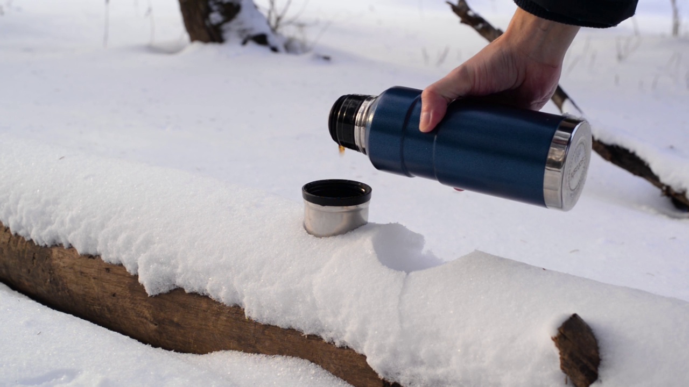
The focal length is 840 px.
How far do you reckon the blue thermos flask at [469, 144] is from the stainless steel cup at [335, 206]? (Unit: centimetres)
From the blue thermos flask at [469, 144] to the stainless steel cup at [335, 206] it is 14.3 centimeters.
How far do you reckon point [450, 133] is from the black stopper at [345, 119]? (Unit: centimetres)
From point [450, 133] to the black stopper at [345, 119] it is 11.0 centimeters.
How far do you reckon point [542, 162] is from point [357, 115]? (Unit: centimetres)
From point [542, 162] to point [357, 115] it is 18.5 centimeters.
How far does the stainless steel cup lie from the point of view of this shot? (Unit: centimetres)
The image puts the stainless steel cup at a depth of 80.3 centimeters.
